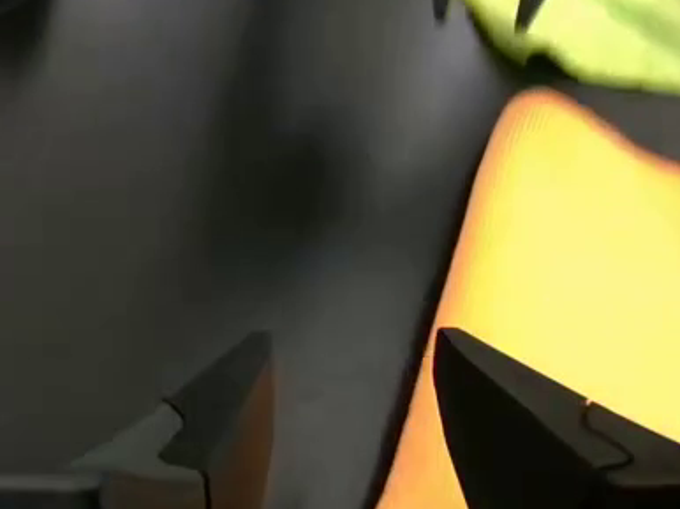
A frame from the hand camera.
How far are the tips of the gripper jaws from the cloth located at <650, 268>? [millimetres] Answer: About 168 mm
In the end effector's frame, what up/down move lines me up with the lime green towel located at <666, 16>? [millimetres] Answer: Up: 70 mm
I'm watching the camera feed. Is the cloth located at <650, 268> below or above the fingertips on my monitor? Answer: Above
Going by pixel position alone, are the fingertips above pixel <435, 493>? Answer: Yes
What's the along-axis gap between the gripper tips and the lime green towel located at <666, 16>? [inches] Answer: About 10.9 in
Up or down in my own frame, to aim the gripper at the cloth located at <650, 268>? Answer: Down
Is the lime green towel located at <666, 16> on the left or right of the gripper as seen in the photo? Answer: Right
